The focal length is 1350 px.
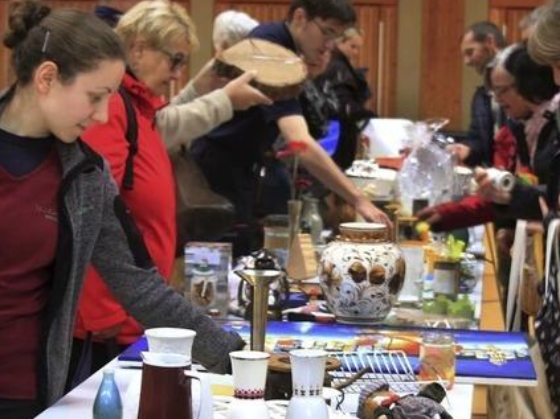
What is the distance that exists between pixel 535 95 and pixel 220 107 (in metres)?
1.42

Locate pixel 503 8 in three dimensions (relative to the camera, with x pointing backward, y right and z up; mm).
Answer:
(-11383, 1897, 1707)

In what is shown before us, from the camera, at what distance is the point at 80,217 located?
9.11 ft

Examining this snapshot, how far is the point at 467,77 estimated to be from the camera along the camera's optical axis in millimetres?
11343

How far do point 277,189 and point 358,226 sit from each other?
6.73ft

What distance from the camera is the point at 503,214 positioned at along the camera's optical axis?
4881 millimetres

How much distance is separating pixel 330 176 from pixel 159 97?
1.38 meters

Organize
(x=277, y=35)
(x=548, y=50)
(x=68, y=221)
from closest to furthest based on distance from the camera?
(x=68, y=221) → (x=548, y=50) → (x=277, y=35)

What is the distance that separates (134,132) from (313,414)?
5.39 feet

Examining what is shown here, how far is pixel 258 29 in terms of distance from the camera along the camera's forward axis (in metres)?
5.31

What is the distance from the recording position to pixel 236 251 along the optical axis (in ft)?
16.8

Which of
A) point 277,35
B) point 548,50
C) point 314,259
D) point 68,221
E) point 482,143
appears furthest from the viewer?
point 482,143

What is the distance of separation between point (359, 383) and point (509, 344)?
0.62m

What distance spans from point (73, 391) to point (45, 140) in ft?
1.70

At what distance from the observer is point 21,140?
9.04 feet

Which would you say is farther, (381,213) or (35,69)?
(381,213)

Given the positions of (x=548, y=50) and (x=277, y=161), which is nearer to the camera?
(x=548, y=50)

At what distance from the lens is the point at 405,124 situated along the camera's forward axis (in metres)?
8.61

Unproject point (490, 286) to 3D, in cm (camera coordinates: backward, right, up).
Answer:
(-488, 76, -28)

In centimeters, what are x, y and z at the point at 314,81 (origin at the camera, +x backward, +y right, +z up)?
(-706, 18, 67)

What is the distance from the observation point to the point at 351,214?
5704 mm

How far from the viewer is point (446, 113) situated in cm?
1139

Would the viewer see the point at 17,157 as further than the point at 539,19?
No
